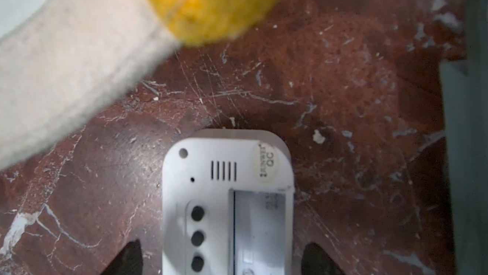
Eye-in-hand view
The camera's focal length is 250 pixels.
claw tip to the small white alarm clock near (x=226, y=233) distance - 0.8 cm.
